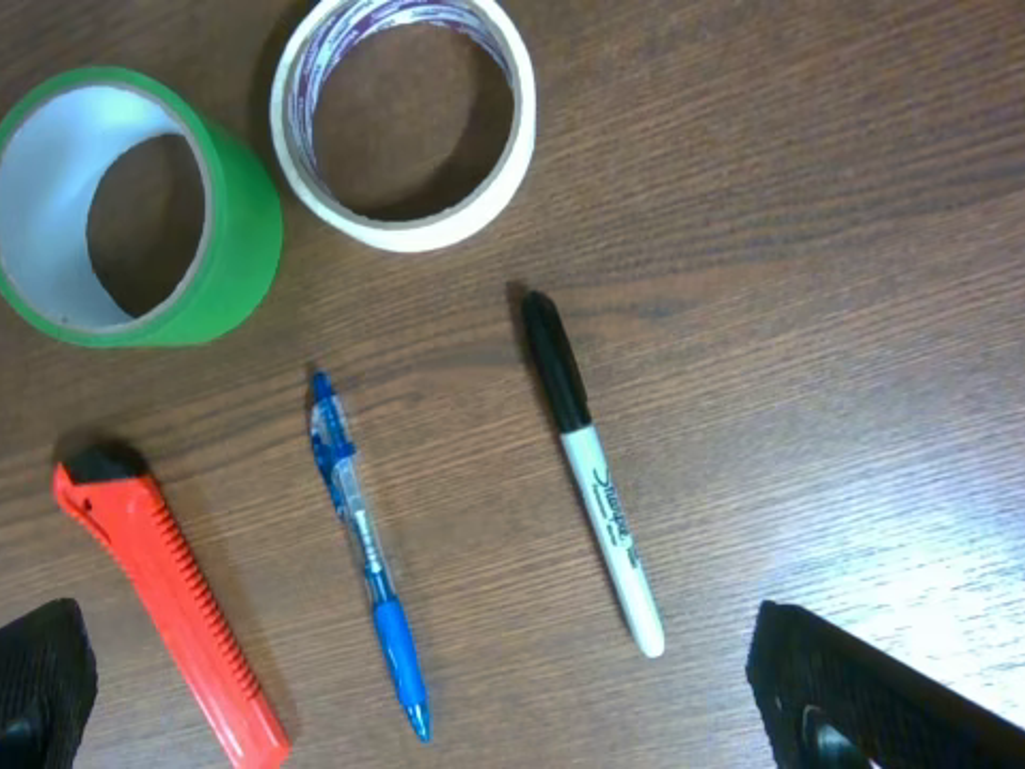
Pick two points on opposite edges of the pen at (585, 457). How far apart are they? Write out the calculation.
True span ≈ 13.7 cm
Edges: (531, 294), (652, 656)
Span in the image = √((652 - 531)² + (656 - 294)²) = 382 px
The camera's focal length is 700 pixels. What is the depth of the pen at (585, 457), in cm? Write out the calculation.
Depth = focal length · true span / span in the image = 700 · 13.7 / 382 = 25.1 cm
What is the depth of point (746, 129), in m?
0.238
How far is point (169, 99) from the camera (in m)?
0.215
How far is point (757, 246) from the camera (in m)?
0.240
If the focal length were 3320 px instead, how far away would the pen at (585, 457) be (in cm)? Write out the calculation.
Depth = focal length · true span / span in the image = 3320 · 13.7 / 382 = 119.1 cm
